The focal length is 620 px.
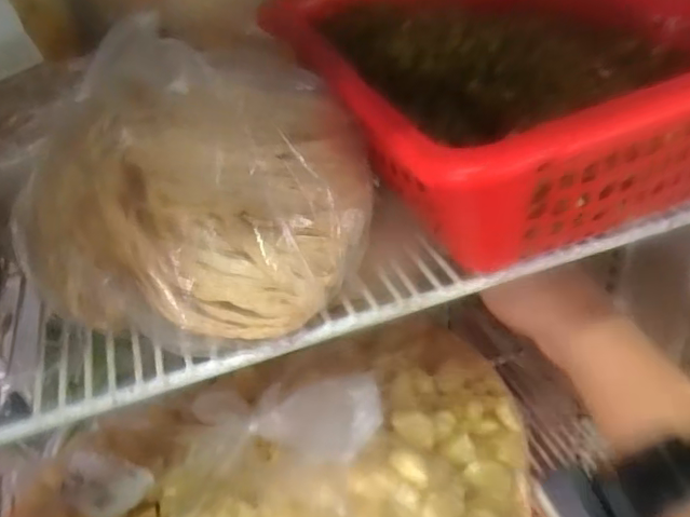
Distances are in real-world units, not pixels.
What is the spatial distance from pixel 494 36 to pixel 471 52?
0.02 metres

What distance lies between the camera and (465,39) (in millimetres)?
308

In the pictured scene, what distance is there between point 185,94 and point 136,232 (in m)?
0.06

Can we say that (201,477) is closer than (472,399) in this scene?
Yes

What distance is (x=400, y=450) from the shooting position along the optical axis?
0.35 meters

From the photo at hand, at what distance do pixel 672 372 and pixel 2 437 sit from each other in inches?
11.82

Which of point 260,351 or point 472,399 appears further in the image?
point 472,399

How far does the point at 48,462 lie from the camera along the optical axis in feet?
1.31

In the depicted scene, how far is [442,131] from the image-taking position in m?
0.27

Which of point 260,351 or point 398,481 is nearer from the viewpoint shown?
point 260,351

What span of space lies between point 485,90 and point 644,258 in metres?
0.20

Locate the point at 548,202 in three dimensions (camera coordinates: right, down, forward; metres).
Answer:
(0.078, -0.022, 0.239)

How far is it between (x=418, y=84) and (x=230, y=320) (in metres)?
0.14

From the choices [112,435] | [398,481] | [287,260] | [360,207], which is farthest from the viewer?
[112,435]

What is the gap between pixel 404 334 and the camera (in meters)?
0.43

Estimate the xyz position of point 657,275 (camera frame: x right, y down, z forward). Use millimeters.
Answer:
(203, 11, 407)

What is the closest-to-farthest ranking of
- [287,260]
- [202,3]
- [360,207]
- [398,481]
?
[287,260] < [360,207] < [398,481] < [202,3]

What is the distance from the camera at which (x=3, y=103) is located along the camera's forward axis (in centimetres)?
40.8

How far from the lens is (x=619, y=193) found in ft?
0.84

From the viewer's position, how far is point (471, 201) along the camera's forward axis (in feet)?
0.79

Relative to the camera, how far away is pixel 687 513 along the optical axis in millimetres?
287

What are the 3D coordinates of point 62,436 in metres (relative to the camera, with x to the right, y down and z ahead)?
(-0.188, 0.118, 0.414)

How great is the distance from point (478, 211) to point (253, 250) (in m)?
0.09
